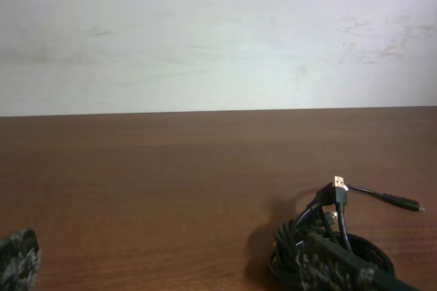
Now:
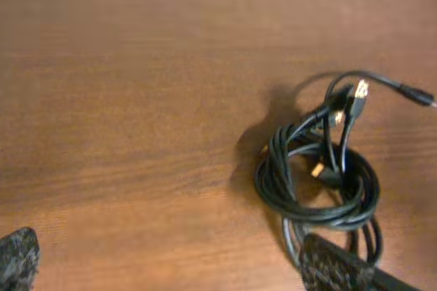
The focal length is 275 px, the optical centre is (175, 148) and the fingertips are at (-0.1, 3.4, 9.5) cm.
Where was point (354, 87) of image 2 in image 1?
[333, 180]
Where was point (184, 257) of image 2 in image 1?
out of view
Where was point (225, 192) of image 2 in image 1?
[242, 282]
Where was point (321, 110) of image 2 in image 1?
[314, 204]
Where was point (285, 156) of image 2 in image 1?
[293, 243]
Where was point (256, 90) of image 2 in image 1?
[257, 202]
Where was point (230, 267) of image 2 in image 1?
out of view
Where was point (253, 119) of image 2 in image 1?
[259, 222]
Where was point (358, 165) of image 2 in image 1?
[365, 249]
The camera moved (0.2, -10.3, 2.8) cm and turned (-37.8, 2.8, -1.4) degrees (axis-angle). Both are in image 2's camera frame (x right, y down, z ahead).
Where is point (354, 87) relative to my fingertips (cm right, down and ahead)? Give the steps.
In image 1: (333, 180)
Lens distortion: small
Without the rotation = (333, 180) rotated by (37.8, -2.8, 1.4) degrees = (339, -12)
Parallax in y = -12 − 87 = -99 px
Pixels from centre = -12 − 148 = -160 px
Depth = (focal length × move down − pixels from centre × move ahead) ÷ parallax = (275 × (-10.3) − (-160) × 2.8) ÷ (-99) = (-2832.5 − (-448)) ÷ (-99) = -2384.5 ÷ (-99) = 24.1 cm
Right of the camera ≈ 16.0 cm
Down from the camera ≈ -5.4 cm
From the fingertips = (right, down, depth) − fingertips = (16.0, -5.4, 24.1) − (-0.1, 3.4, 9.5) = (16.1, -8.8, 14.6) cm
Between the fingers? no
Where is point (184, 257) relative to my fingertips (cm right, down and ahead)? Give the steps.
In image 1: out of view, so can't triangulate
Depth ≈ 24.3 cm
Right of the camera = (x − centre x) × depth ÷ focal length = (184 − 175) × 24.3 ÷ 275 = 0.8 cm
Down from the camera = (y − centre y) × depth ÷ focal length = (257 − 148) × 24.3 ÷ 275 = 9.6 cm
From the fingertips = (right, down, depth) − fingertips = (0.8, 9.6, 24.3) − (-0.1, 3.4, 9.5) = (0.9, 6.2, 14.8) cm
Between the fingers? no
